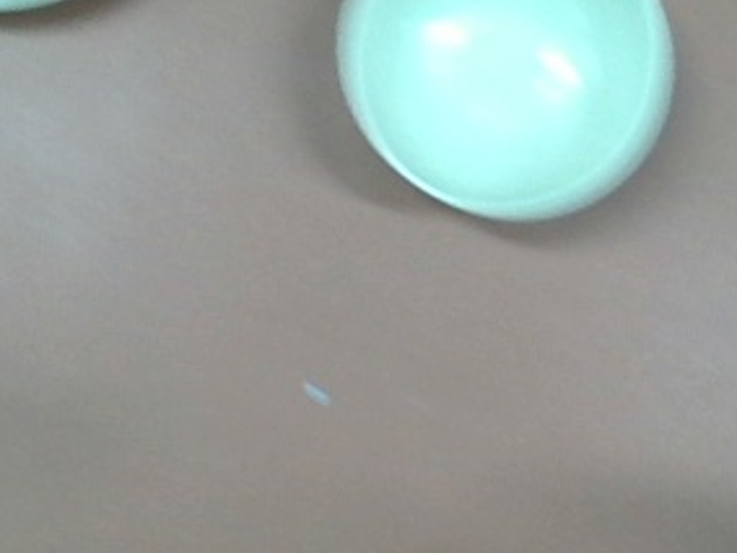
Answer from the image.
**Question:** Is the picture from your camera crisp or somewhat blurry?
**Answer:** The picture is somewhat blurry and grainy.

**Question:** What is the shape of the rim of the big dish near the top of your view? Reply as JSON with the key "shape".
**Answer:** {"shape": "round"}

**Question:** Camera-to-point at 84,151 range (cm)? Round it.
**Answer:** About 48cm

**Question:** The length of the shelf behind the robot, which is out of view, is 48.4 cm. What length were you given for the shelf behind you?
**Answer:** 48.4 cm

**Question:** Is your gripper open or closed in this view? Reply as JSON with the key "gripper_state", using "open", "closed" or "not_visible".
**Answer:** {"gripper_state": "not_visible"}

